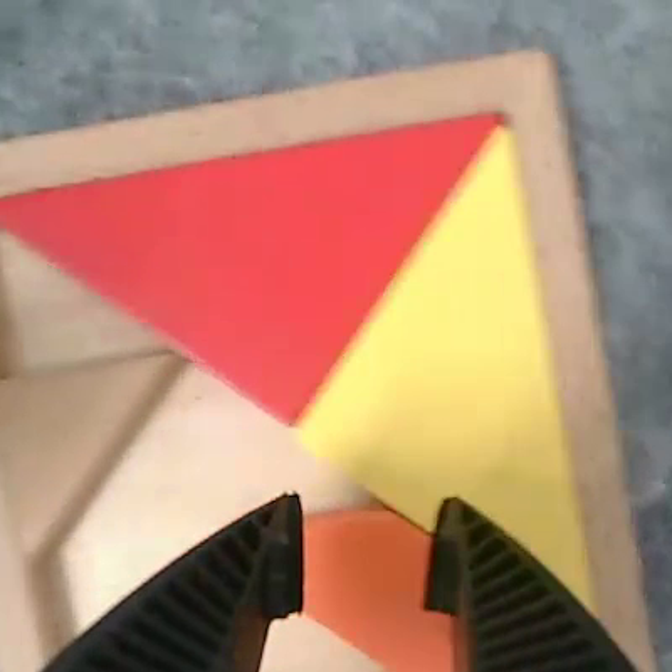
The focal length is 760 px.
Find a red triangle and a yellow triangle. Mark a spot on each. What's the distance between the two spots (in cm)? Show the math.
Red triangle: at (259, 259), depth ~ 13.8 cm
Yellow triangle: at (437, 407), depth ~ 13.8 cm
Gap in the image plane ~ 4.2 cm
Depth gap = 13.8 - 13.8 = 0.0 cm
Straight-line distance = sqrt(gap in the image plane**2 + depth gap**2) = sqrt(4.2**2 + 0.0**2) = 4.2 cm
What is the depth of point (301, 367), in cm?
13.8
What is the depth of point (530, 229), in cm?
13.7
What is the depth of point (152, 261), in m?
0.138
